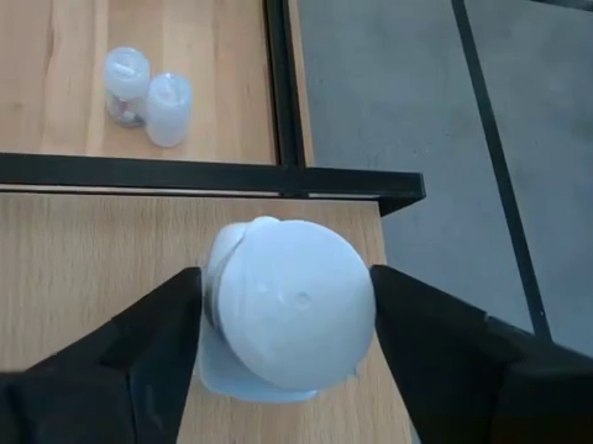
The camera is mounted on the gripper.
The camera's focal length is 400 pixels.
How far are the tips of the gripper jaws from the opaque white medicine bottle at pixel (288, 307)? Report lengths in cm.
2.1
